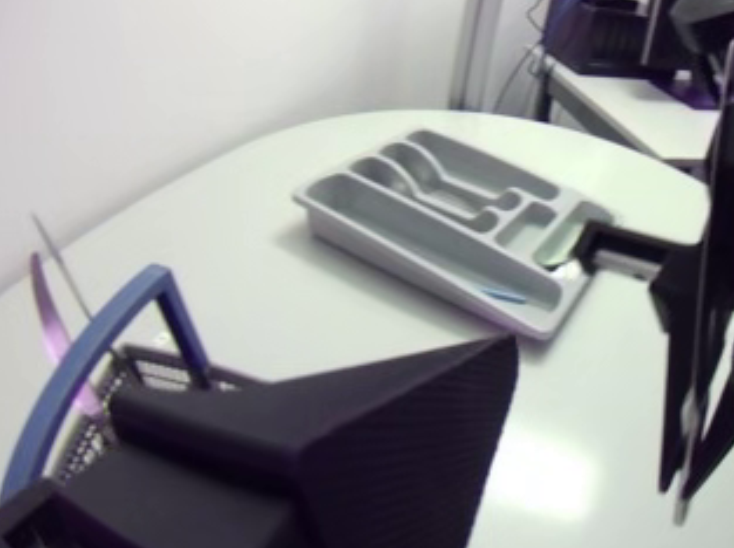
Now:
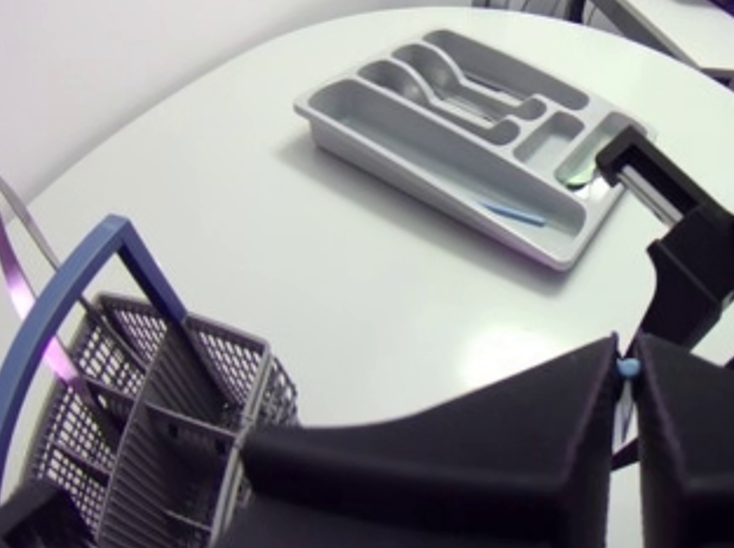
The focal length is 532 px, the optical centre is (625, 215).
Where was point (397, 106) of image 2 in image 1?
[386, 198]
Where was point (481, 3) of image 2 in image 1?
[456, 107]
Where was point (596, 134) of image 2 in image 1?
[569, 222]
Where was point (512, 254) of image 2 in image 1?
[496, 328]
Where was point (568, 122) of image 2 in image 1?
[542, 212]
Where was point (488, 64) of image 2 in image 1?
[467, 161]
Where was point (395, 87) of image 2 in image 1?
[383, 182]
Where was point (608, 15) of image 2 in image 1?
[574, 114]
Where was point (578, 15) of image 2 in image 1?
[545, 116]
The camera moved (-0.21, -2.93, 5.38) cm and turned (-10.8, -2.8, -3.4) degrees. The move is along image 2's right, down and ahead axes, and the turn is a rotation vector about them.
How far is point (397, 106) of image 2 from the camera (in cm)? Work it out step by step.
In image 1: (386, 198)
Lens distortion: too large to triangulate
Estimated depth ≈ 55.3 cm
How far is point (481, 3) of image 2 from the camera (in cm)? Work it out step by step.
In image 1: (456, 107)
Lens distortion: too large to triangulate
Estimated depth ≈ 94.6 cm
